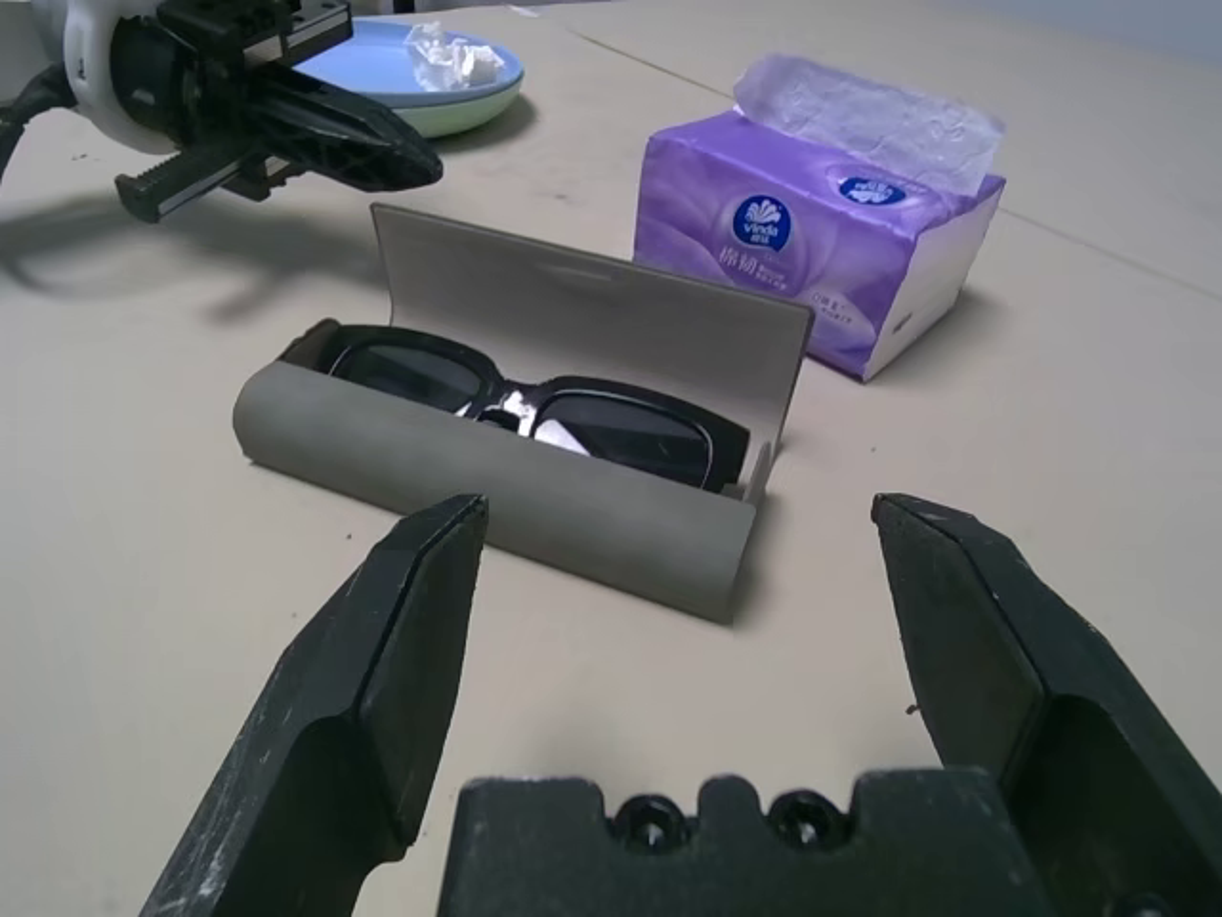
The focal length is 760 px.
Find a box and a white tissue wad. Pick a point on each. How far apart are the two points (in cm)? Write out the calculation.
Box: at (757, 209), depth ≈ 28.5 cm
White tissue wad: at (936, 142), depth ≈ 27.9 cm
Difference in the image plane ≈ 7.0 cm
Depth difference = 28.5 − 27.9 = 0.6 cm
Distance = √(difference in the image plane² + depth difference²) = √(7.0² + 0.6²) = 7.0 cm
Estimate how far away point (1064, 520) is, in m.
0.242
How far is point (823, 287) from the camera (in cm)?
27.9
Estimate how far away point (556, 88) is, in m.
0.557
